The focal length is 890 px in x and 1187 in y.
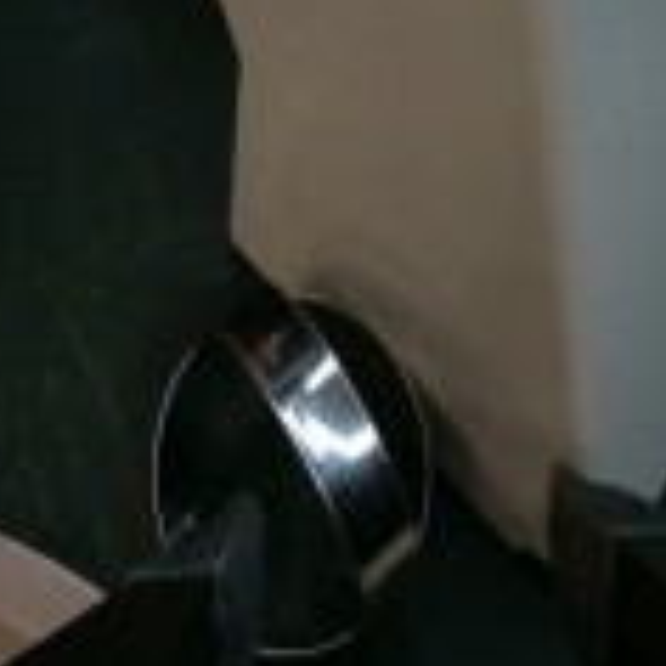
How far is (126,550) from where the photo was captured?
0.707 feet

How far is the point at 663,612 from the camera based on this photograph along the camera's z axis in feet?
0.332

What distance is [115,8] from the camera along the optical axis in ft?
0.827

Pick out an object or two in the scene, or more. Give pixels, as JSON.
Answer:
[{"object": "cookie cutter", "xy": [307, 465]}, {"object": "white block", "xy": [544, 42]}]

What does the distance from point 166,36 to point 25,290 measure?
6.6 cm

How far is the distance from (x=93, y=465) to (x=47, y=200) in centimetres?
5.5

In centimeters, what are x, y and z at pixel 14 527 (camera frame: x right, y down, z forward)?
(-7.7, 3.5, 21.4)

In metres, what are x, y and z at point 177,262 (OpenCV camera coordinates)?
(-0.040, -0.013, 0.235)

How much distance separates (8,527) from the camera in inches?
8.41

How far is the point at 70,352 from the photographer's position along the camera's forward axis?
0.226 m

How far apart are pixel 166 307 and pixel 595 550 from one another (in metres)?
0.138

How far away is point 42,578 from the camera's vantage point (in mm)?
198

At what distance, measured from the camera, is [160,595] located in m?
0.107

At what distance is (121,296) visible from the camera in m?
0.231
